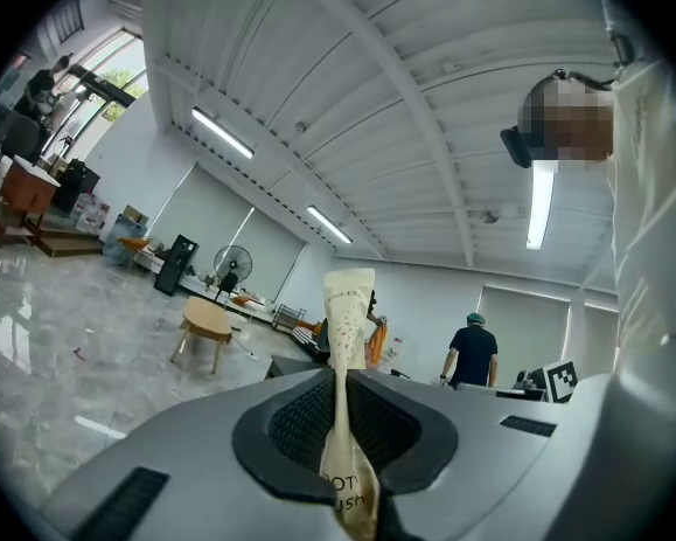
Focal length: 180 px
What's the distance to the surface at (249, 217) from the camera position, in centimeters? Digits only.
427

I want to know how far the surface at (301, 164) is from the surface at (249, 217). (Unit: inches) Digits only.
94

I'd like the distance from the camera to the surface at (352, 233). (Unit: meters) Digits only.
4.35

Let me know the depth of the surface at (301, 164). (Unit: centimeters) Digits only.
266

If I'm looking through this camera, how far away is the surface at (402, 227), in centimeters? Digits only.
319

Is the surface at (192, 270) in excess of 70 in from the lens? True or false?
true

